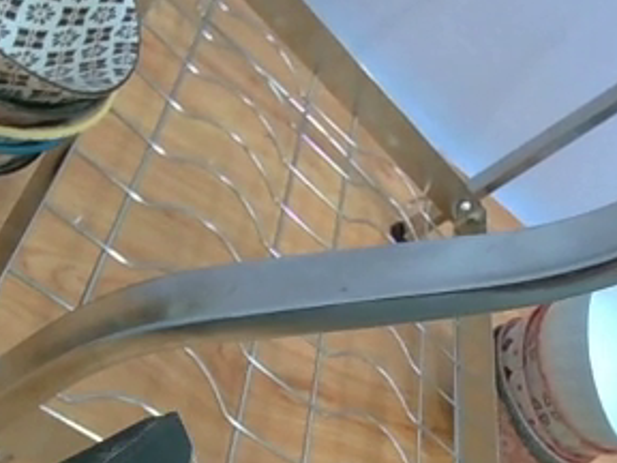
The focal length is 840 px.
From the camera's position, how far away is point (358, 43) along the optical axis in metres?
0.773

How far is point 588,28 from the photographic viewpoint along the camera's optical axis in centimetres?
77.1

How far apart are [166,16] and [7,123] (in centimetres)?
30.3

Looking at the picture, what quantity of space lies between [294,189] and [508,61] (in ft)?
1.030

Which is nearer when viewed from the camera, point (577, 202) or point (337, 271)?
point (337, 271)

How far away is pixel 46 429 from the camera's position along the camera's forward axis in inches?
10.37

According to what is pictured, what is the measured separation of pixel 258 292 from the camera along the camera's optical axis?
19.9cm

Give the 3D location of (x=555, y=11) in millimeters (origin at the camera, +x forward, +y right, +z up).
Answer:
(756, 222, 196)

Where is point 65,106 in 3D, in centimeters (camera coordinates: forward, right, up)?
(29.9, -7.9, 4.0)

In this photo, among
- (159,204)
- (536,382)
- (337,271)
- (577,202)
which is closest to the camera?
(337,271)

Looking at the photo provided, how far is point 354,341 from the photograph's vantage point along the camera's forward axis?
549mm

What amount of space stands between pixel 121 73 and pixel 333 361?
26.1 cm

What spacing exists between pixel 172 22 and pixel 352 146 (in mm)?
178

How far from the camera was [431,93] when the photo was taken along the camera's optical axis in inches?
32.39

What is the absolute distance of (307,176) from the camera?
2.012 feet

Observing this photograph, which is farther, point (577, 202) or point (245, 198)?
point (577, 202)

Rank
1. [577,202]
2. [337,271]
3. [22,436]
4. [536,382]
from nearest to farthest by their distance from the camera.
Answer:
[337,271], [22,436], [536,382], [577,202]

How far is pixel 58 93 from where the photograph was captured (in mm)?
282

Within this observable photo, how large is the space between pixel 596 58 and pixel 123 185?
52.6 centimetres

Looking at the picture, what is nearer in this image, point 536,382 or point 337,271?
point 337,271

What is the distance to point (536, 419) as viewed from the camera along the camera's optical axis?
0.531 meters

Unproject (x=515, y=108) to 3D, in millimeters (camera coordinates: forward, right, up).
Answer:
(844, 209, 123)

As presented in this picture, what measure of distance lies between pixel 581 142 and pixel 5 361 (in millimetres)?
768
